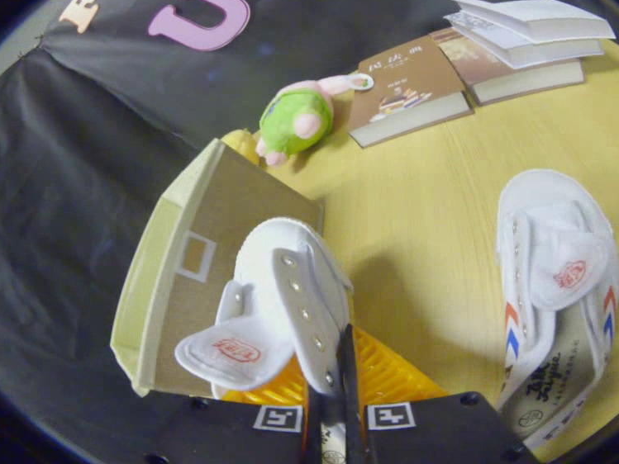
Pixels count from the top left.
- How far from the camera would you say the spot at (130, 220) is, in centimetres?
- 77 centimetres
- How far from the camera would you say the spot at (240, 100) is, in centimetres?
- 81 centimetres
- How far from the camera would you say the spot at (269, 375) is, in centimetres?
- 9 centimetres
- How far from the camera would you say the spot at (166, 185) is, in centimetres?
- 92 centimetres
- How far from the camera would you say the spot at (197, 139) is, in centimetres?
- 98 centimetres
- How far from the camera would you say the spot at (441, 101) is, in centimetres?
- 26 centimetres
